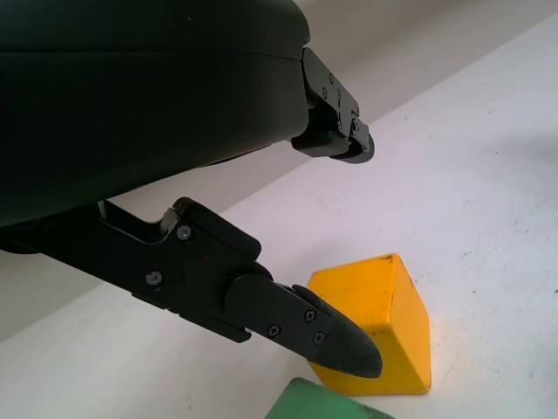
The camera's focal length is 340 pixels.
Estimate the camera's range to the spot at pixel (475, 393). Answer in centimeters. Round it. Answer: 13
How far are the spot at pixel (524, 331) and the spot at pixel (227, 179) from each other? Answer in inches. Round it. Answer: 16
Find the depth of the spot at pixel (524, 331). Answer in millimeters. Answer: 140
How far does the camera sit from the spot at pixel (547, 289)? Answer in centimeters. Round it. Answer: 15
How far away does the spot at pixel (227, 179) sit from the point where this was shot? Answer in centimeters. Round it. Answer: 50
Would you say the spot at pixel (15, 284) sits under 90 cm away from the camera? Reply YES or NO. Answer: YES.
